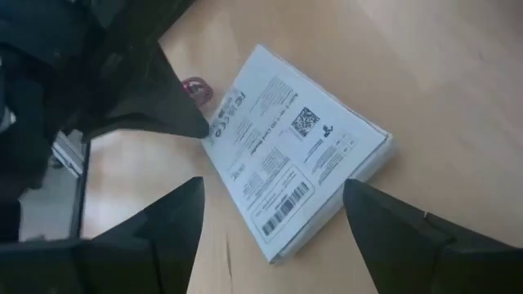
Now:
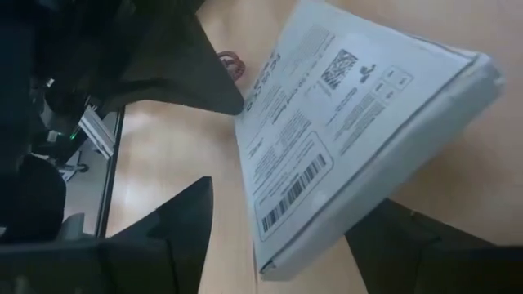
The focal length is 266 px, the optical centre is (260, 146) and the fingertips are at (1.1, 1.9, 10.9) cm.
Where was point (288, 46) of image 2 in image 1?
[252, 89]
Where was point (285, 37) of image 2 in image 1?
[246, 79]
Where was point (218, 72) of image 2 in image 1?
[189, 105]
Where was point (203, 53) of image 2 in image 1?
[178, 90]
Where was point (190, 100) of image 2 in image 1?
[162, 127]
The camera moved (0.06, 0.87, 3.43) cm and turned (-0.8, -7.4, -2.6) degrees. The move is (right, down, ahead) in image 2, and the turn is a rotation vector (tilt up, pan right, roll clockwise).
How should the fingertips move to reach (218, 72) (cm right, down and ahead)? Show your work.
In image 1: (189, 105)
Lens distortion: small
Without the rotation = (189, 105) rotated by (0.8, 7.4, 2.6) degrees = (227, 100)
Shift in y = 100 - 72 = 28 px
Pixels from centre = 100 - 146 = -46 px
Depth = (focal length × move down - pixels from centre × move ahead) / shift = (266 × 0.87 - (-46) × 3.43) / 28 = (231.42 - (-157.78)) / 28 = 389.2 / 28 = 13.9 cm
Right of the camera = (x - centre x) × depth / focal length = (218 - 260) × 13.9 / 266 = -2.2 cm
Down from the camera = (y - centre y) × depth / focal length = (72 - 146) × 13.9 / 266 = -3.9 cm
From the fingertips = (right, down, depth) - fingertips = (-2.2, -3.9, 13.9) - (1.1, 1.9, 10.9) = (-3.3, -5.8, 3.0) cm
Between the fingers? no
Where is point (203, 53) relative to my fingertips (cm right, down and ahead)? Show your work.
In image 1: (178, 90)
Lens distortion: small
Without the rotation = (178, 90) rotated by (0.8, 7.4, 2.6) degrees = (217, 85)
Shift in y = 85 - 53 = 32 px
Pixels from centre = 85 - 146 = -61 px
Depth = (focal length × move down - pixels from centre × move ahead) / shift = (266 × 0.87 - (-61) × 3.43) / 32 = (231.42 - (-209.23)) / 32 = 440.65 / 32 = 13.8 cm
Right of the camera = (x - centre x) × depth / focal length = (203 - 260) × 13.8 / 266 = -3.0 cm
Down from the camera = (y - centre y) × depth / focal length = (53 - 146) × 13.8 / 266 = -4.8 cm
From the fingertips = (right, down, depth) - fingertips = (-3.0, -4.8, 13.8) - (1.1, 1.9, 10.9) = (-4.1, -6.7, 2.9) cm
Between the fingers? no
